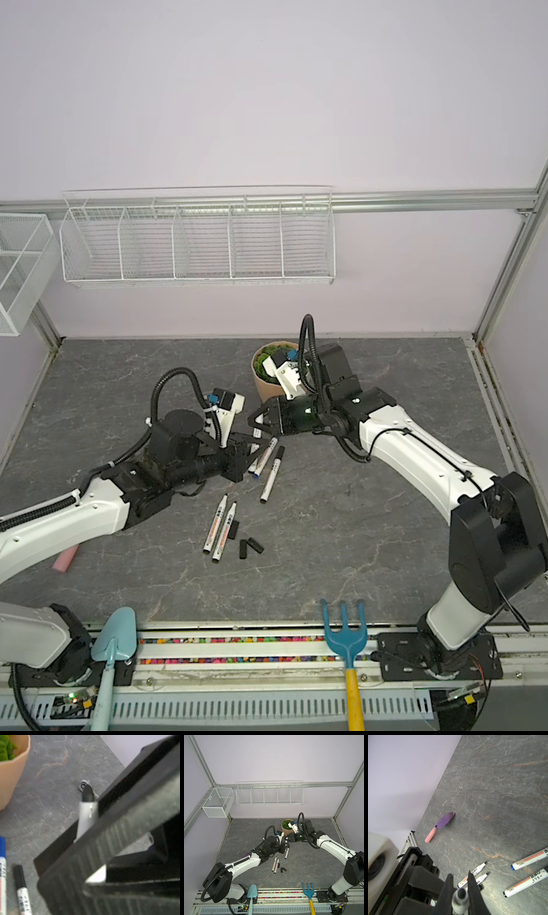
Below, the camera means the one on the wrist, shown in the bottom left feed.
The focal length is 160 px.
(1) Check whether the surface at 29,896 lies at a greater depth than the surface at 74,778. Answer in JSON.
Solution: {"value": false}
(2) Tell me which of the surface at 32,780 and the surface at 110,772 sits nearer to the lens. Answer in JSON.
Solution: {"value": "surface at 32,780"}
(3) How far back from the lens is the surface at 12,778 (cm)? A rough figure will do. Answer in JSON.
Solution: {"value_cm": 23}
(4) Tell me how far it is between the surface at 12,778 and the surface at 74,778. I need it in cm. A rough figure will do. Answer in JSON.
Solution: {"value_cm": 23}
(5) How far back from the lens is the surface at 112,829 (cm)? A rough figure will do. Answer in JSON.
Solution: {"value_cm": 5}
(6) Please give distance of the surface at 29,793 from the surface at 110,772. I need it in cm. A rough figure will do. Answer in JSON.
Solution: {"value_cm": 30}
